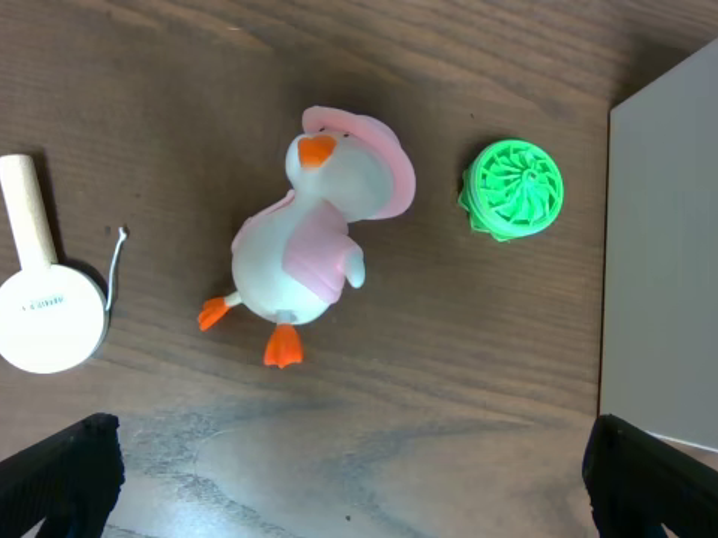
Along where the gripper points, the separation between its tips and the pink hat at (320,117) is 6 in.
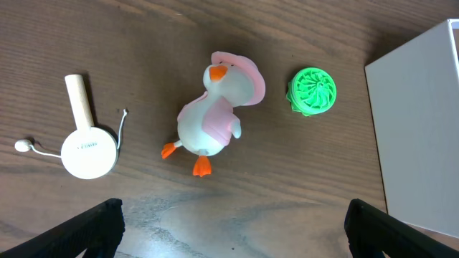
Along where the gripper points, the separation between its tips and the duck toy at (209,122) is 5 in.
